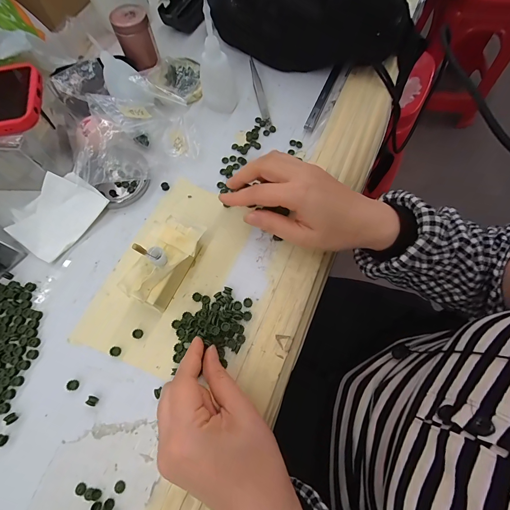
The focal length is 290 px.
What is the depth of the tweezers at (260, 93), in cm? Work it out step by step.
Edges: (250, 57), (269, 128)
Actual span across the line of sight: about 9.7 cm
Span in pixels = sqrt((269 - 250)^2 + (128 - 57)^2) = 73 px
Depth = focal length * actual span / span in pixels = 290 * 9.7 / 73 = 38.5 cm
